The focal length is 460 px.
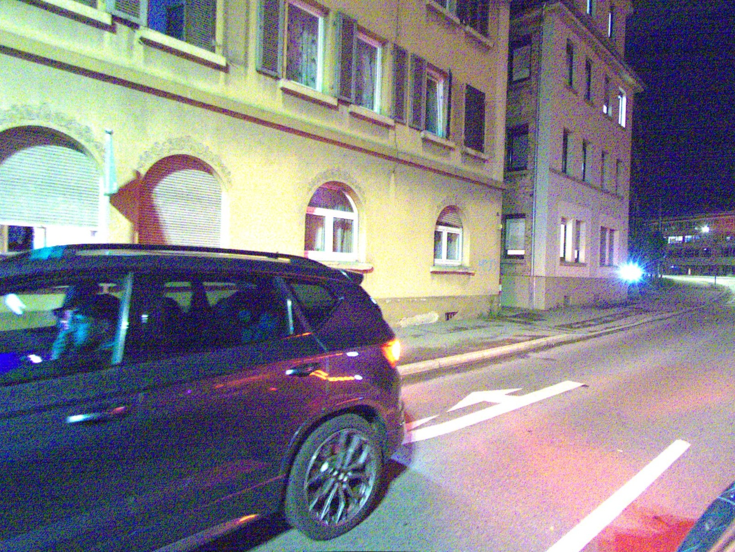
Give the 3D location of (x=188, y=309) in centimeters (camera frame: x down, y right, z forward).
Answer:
(16, -88, 223)

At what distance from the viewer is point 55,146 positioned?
234 inches

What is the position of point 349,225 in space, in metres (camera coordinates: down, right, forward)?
(-1.08, -0.39, 10.12)

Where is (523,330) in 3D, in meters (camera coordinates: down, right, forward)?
(1.18, 3.51, 10.27)

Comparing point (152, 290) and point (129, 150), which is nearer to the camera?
point (152, 290)

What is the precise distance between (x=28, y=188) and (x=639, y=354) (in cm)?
982

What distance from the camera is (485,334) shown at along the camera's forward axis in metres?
9.62

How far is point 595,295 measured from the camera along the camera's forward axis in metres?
18.8

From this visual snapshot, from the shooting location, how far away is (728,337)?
34.4ft

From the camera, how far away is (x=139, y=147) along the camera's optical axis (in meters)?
6.49

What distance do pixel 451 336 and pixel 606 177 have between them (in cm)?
1489

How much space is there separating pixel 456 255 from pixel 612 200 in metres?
11.3

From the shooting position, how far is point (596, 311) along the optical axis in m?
15.3

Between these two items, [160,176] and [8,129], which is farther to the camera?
[160,176]

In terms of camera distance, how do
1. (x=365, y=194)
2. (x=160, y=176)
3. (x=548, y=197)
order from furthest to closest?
(x=548, y=197) → (x=365, y=194) → (x=160, y=176)

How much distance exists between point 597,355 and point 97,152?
8.55 m

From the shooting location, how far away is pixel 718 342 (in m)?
9.74

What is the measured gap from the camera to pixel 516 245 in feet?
55.0

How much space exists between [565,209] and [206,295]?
16705 mm

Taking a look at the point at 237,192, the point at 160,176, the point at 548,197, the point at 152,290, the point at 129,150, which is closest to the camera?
the point at 152,290

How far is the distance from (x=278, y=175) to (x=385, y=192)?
277cm

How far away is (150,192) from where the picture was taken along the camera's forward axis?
6.82m

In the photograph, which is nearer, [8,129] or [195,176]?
[8,129]
